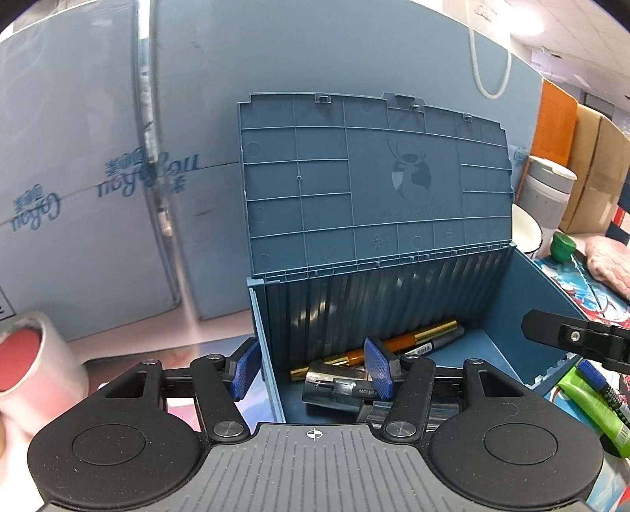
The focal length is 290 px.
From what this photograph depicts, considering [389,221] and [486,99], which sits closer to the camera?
[389,221]

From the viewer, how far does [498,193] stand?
189mm

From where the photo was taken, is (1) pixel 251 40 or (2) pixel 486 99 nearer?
(1) pixel 251 40

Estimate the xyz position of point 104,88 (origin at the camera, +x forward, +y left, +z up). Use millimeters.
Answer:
(123, 135, 118)

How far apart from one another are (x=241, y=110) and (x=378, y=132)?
7.9 cm

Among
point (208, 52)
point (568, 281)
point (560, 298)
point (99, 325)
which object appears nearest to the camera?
point (208, 52)

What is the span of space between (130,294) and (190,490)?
0.750ft

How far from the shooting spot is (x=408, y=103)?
15.6cm

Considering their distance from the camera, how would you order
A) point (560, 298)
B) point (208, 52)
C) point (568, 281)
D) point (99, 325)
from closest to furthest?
1. point (208, 52)
2. point (560, 298)
3. point (99, 325)
4. point (568, 281)

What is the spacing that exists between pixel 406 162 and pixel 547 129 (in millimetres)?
433

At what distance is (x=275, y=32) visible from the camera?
13.5cm

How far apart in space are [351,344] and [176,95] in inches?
7.82

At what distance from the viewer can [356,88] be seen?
0.588ft

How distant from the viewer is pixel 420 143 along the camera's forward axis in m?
0.164

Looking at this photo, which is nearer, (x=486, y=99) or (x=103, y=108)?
(x=103, y=108)

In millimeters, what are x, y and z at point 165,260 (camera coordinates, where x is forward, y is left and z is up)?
(222, 125, 10)

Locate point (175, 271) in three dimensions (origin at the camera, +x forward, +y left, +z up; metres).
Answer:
(0.237, 0.123, 0.001)

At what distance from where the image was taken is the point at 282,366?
0.633 ft

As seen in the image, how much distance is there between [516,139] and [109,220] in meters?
0.453

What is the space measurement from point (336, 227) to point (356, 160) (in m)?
0.040

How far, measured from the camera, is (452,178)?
0.576 ft

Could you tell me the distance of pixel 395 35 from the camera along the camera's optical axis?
162 mm

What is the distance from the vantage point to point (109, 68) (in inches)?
4.58
